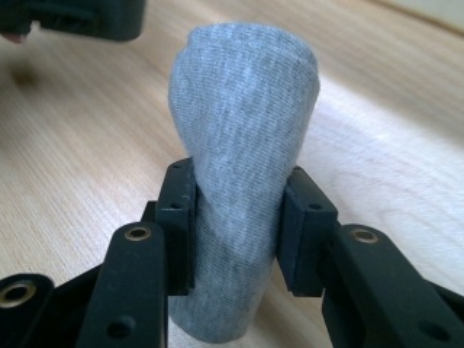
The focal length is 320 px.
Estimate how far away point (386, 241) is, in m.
0.068
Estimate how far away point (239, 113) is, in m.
0.080
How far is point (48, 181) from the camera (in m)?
0.158
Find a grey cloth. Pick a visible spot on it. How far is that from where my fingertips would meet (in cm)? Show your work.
Where the fingertips would meet: at (231, 198), depth ≈ 11.2 cm
Grey cloth: at (244, 84), depth ≈ 7.9 cm
Ahead = object depth - fingertip depth = 7.9 - 11.2 = -3.3 cm
Right of the fingertips ≈ 0.1 cm
Down from the fingertips ≈ -3.1 cm
Straight-line distance = √(ahead² + right² + down²) = √((-3.3)² + 0.1² + (-3.1)²) = 4.5 cm
